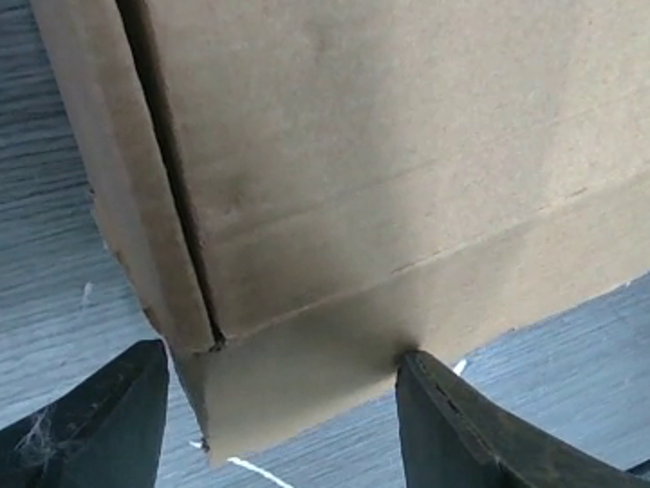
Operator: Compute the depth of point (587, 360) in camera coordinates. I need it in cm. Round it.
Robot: Approximately 29 cm.
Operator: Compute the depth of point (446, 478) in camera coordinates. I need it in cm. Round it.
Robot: Approximately 10 cm.
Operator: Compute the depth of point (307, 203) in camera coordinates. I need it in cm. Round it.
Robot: Approximately 10 cm.
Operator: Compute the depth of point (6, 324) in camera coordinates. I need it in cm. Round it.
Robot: Approximately 15 cm.
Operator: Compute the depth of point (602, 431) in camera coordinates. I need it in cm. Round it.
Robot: Approximately 32 cm.
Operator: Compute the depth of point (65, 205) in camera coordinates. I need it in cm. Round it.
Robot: Approximately 15 cm.
